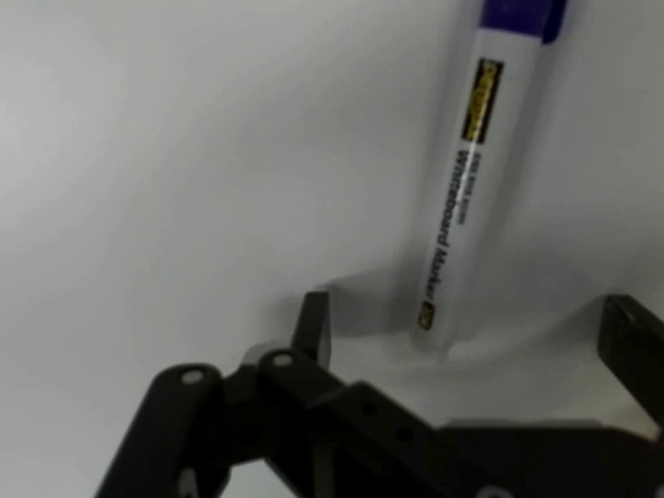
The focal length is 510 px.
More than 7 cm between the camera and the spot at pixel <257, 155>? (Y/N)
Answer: Y
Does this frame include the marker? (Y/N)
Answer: Y
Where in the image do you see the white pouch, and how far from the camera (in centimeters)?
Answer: not in the image
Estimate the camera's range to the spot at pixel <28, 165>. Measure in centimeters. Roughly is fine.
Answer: 16
